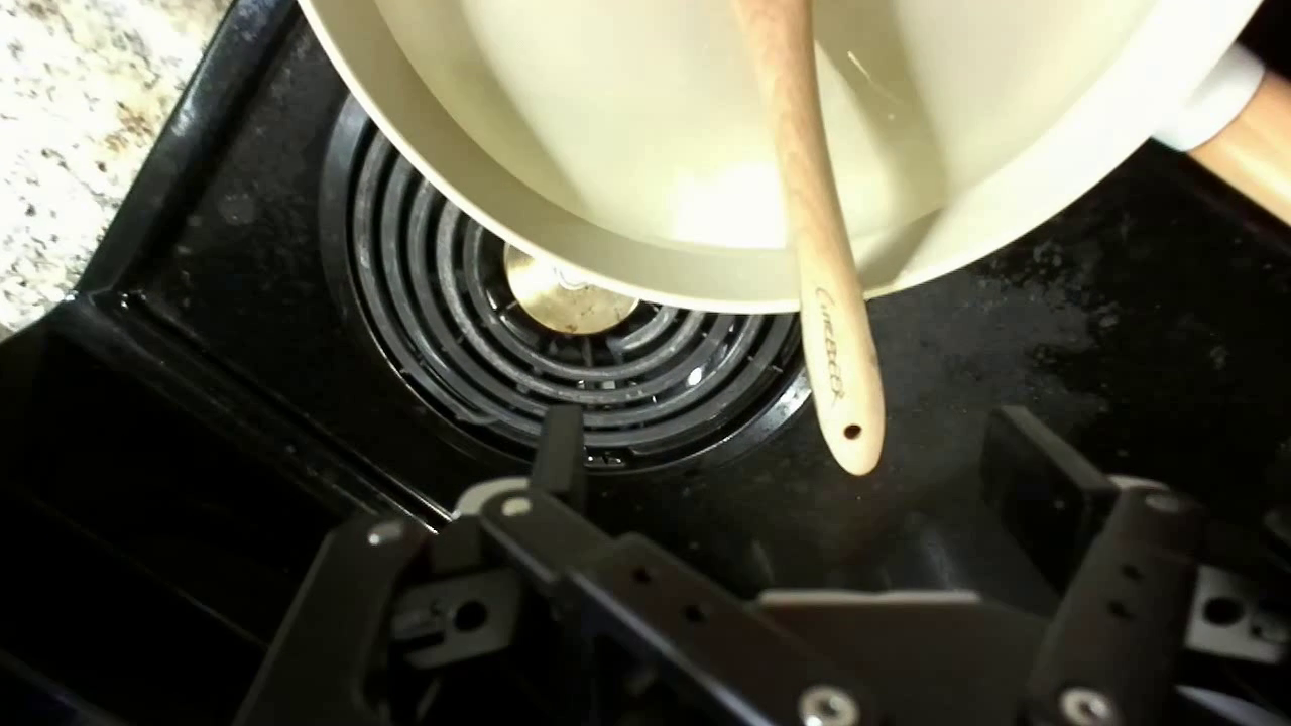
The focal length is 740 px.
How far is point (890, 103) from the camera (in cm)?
26.0
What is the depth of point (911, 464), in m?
0.353
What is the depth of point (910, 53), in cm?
25.3
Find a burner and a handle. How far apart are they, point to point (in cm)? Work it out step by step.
Burner: pixel (508, 341), depth ≈ 32.7 cm
Handle: pixel (840, 354), depth ≈ 19.8 cm
Gap across the image ≈ 11.4 cm
Depth gap = 32.7 − 19.8 = 12.9 cm
Total distance = √(gap across the image² + depth gap²) = √(11.4² + 12.9²) = 17.2 cm
